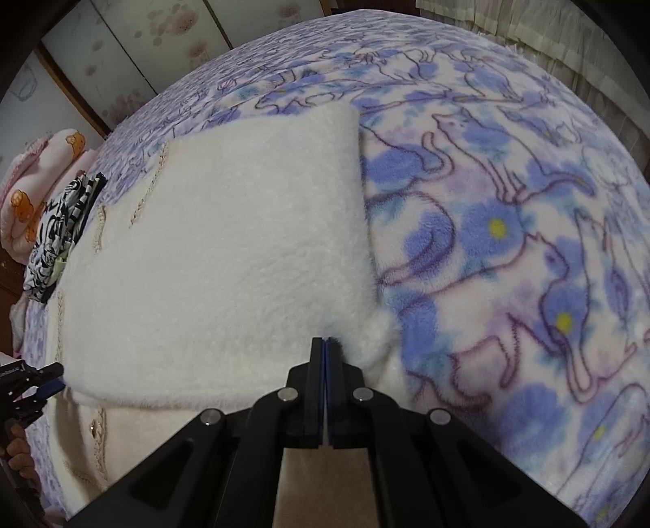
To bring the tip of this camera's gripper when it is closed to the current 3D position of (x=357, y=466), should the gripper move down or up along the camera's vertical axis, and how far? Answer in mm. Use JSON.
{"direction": "down", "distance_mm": 53}

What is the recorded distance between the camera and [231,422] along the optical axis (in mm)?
67

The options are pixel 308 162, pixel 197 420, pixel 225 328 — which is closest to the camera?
pixel 197 420

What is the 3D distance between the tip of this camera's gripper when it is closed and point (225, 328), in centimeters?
6.1

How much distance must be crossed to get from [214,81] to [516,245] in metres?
0.714

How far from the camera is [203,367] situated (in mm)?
132

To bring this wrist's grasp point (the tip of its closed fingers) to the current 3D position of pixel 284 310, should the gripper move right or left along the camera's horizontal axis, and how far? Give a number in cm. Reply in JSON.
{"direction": "left", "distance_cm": 2.3}

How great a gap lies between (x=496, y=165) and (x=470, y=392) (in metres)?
0.147

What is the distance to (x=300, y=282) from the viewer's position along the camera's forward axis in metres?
0.134

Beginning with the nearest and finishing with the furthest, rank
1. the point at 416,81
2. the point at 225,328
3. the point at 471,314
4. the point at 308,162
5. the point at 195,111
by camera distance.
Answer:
the point at 471,314, the point at 225,328, the point at 308,162, the point at 416,81, the point at 195,111

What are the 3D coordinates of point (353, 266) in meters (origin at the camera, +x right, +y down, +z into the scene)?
(0.015, -0.007, 0.130)

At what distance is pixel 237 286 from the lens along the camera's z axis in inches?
5.71

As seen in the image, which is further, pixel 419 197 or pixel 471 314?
pixel 419 197

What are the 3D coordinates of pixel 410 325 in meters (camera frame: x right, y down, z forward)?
(0.042, 0.023, 0.118)

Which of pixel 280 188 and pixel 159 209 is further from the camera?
pixel 159 209

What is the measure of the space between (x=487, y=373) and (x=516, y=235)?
0.263ft

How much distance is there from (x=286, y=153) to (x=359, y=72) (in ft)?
0.640

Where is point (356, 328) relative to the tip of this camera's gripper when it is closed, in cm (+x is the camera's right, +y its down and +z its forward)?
(1.4, -1.3, -1.0)

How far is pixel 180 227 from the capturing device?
0.185m

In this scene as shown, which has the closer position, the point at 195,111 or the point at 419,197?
the point at 419,197

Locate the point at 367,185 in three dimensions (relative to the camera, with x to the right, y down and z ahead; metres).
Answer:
(0.028, -0.063, 0.156)

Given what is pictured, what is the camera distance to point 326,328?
122mm

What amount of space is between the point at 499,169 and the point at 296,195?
0.143m

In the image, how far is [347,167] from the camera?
15.2cm

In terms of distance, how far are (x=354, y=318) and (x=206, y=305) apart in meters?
0.094

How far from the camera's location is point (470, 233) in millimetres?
123

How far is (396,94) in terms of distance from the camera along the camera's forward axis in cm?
19.4
